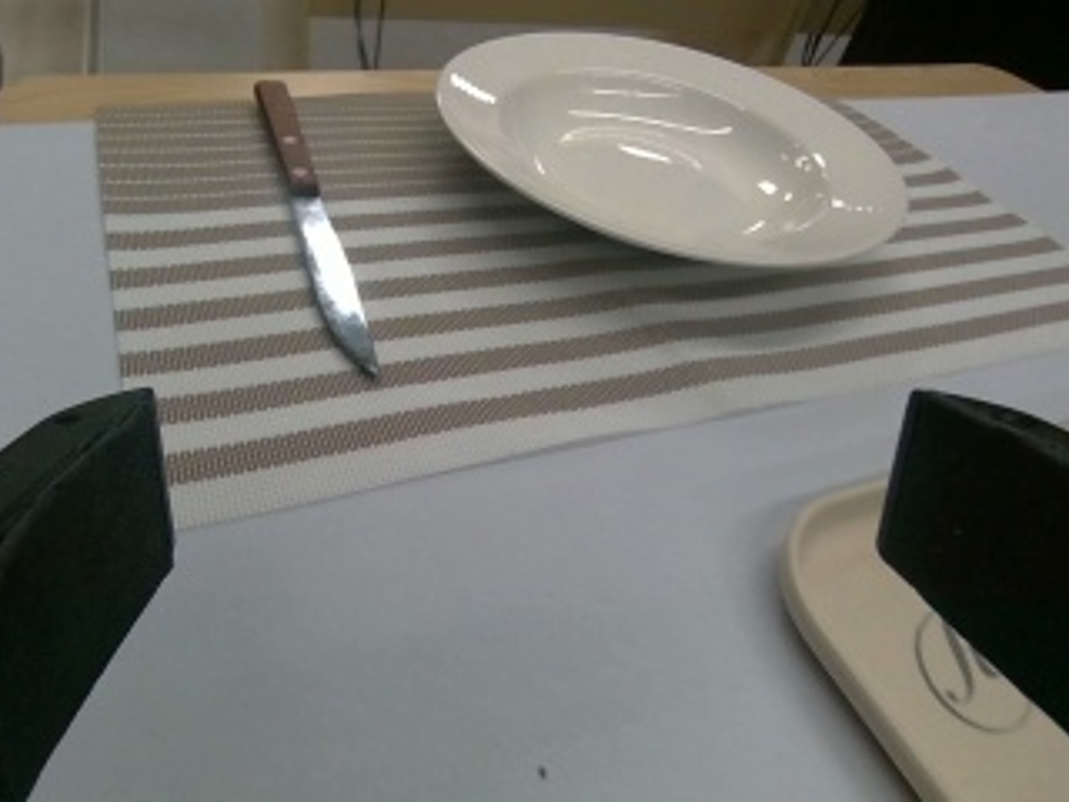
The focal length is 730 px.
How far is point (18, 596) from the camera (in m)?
0.06
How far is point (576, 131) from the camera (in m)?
0.37
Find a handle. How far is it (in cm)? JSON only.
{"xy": [272, 95], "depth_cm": 35.2}
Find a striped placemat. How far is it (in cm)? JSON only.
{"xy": [562, 339], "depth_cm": 26.7}
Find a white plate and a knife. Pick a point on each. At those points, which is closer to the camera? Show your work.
White plate: at (646, 135), depth ≈ 37.4 cm
Knife: at (325, 262), depth ≈ 27.3 cm
Compare the depths: 27.3 < 37.4
Closer to the camera: knife
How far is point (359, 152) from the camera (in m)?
0.34
